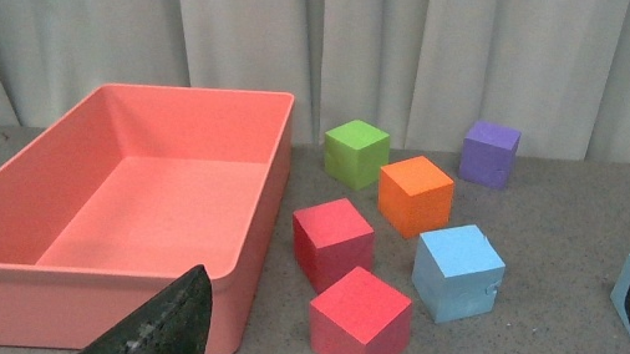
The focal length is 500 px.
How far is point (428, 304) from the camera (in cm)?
46.4
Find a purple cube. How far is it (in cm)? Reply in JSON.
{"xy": [489, 143], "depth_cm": 62.9}
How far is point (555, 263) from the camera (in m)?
0.54
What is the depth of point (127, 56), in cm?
66.2
